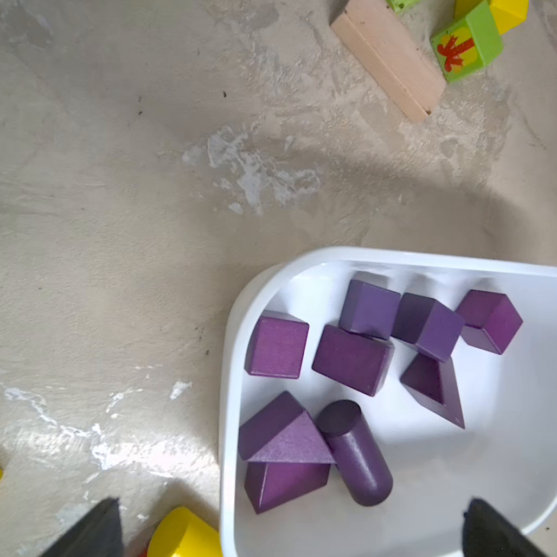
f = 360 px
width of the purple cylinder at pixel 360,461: 1.1 in
